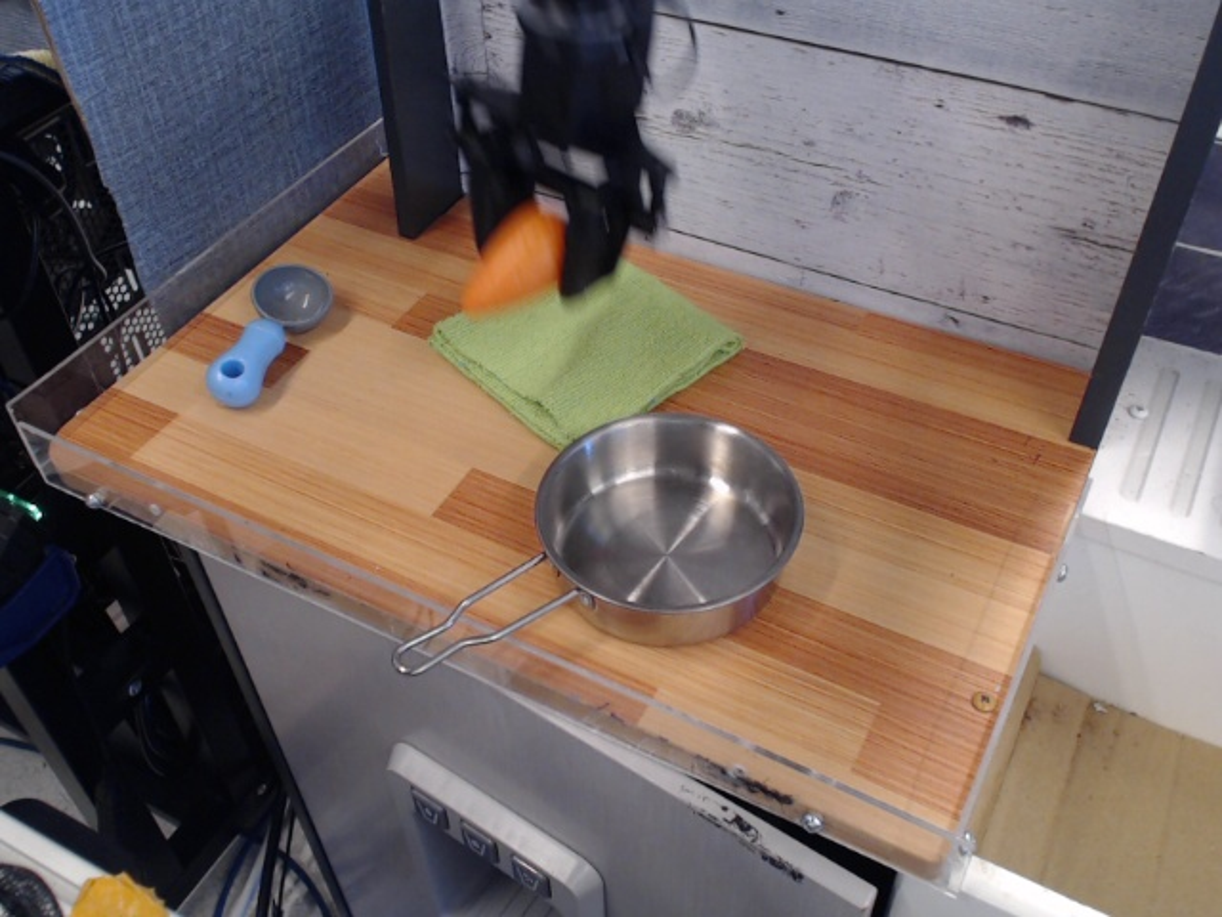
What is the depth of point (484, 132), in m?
0.448
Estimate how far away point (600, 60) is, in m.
0.410
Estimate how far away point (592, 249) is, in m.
0.436
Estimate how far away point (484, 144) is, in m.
0.444
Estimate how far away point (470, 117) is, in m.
0.459
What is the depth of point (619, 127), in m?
0.434
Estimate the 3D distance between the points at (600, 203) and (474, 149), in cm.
6.0
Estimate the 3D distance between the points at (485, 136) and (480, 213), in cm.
3.1
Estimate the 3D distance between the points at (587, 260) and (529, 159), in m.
0.046
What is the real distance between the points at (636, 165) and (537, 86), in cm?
4.6
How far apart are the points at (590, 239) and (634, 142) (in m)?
0.039
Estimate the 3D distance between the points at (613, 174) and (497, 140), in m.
0.052
